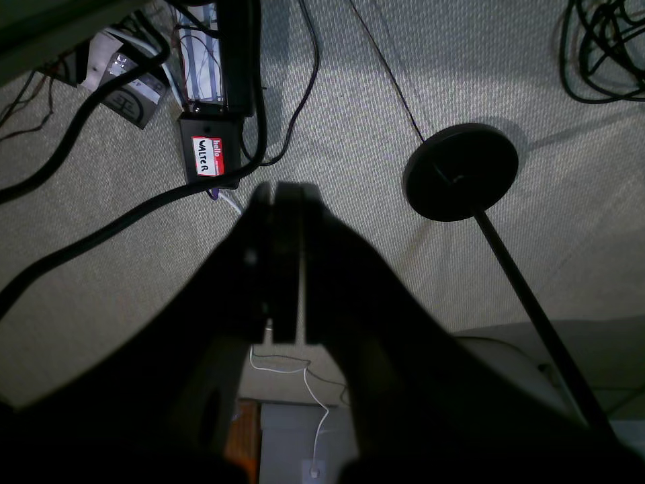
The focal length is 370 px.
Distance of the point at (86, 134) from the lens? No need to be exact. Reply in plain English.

The distance between the lens and the point at (86, 134) is 57 cm.

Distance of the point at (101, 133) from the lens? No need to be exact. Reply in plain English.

The distance between the lens and the point at (101, 133) is 57 cm.

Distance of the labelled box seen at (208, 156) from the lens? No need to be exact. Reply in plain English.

The distance between the lens and the labelled box seen at (208, 156) is 55 cm.

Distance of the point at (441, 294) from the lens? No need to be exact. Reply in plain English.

The distance between the lens and the point at (441, 294) is 91 cm.

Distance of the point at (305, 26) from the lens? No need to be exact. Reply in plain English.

The distance between the lens and the point at (305, 26) is 50 cm.

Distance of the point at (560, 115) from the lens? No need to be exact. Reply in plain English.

The distance between the lens and the point at (560, 115) is 62 cm.

